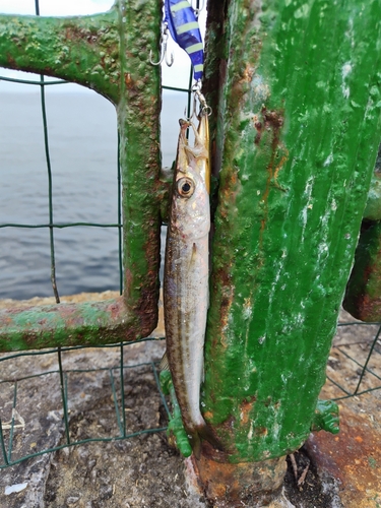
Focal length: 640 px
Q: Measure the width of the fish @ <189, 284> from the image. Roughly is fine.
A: 34 mm
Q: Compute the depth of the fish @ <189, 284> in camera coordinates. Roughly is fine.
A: 509 mm
